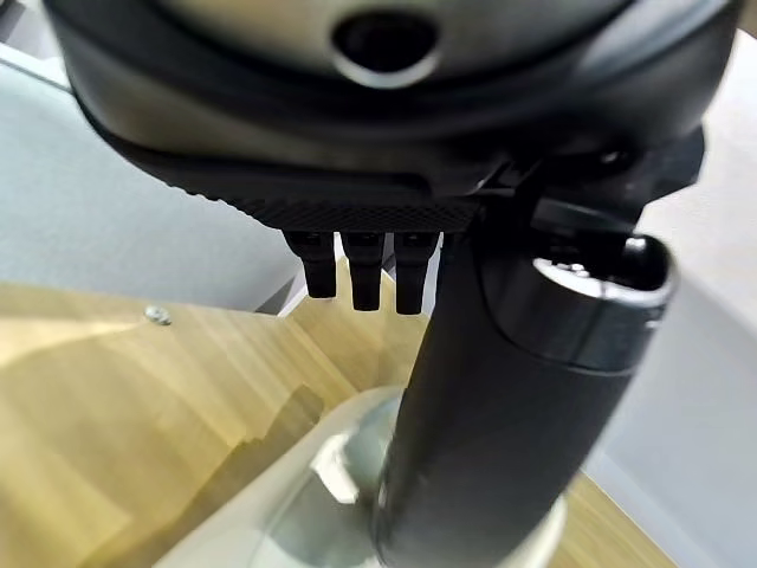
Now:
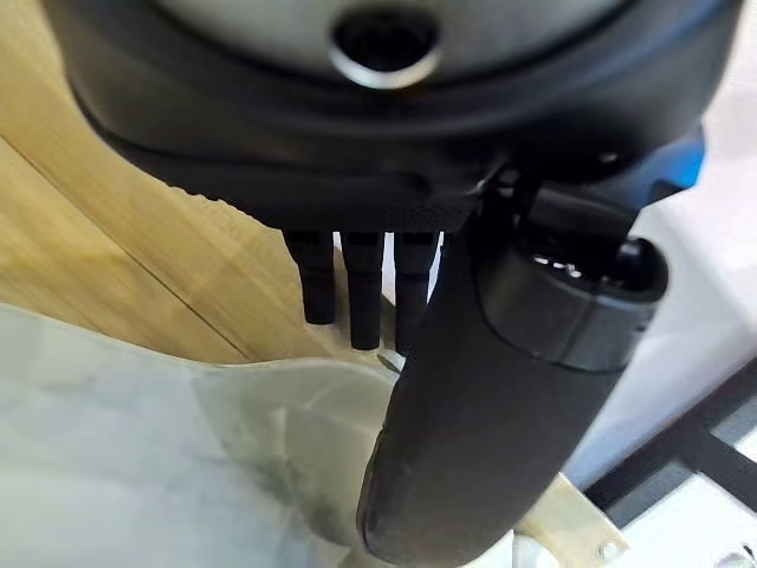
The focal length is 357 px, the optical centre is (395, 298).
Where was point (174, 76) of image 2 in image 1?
on the gripper
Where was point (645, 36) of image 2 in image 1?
on the gripper
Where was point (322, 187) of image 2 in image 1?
on the gripper
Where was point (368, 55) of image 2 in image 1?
on the gripper
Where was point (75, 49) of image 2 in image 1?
on the gripper
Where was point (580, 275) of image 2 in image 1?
on the gripper
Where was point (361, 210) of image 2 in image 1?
on the gripper
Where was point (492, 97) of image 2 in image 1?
on the gripper
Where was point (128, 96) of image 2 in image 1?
on the gripper
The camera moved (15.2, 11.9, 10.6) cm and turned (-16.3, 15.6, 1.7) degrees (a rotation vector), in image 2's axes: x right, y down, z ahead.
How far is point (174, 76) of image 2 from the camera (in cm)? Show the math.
Same point in image 1: it moves with the camera, so can't triangulate
Estimated depth ~ 4.2 cm
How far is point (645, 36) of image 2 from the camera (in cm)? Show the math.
Same point in image 1: it moves with the camera, so can't triangulate
Estimated depth ~ 3.6 cm
